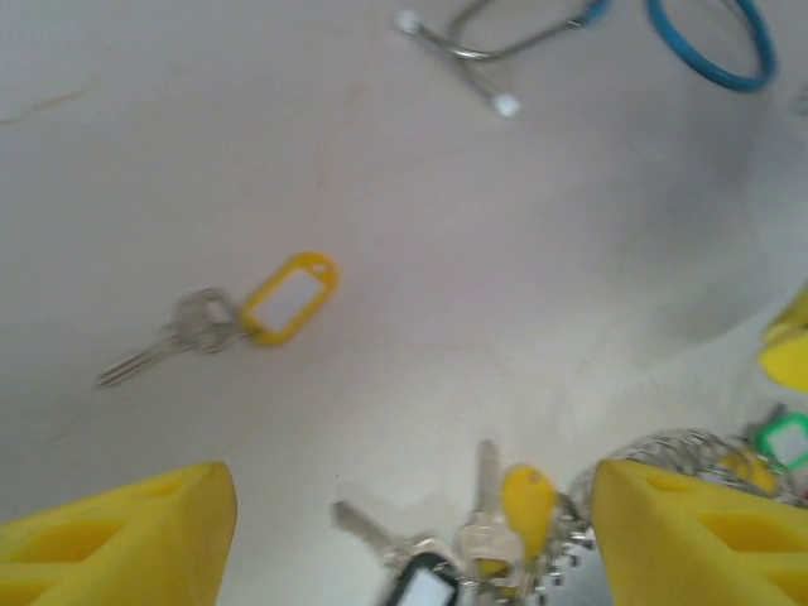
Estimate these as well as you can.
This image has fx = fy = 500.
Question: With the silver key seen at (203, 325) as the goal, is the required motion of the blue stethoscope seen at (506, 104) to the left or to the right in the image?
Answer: left

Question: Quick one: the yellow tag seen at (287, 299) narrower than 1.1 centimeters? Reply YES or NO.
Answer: NO

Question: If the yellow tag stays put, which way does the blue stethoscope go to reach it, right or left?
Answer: left

